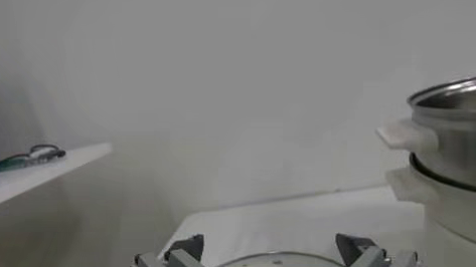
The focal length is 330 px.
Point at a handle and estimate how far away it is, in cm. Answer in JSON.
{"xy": [404, 135], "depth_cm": 34.3}
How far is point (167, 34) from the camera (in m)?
0.69
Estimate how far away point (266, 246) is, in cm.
56.9
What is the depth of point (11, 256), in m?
0.88
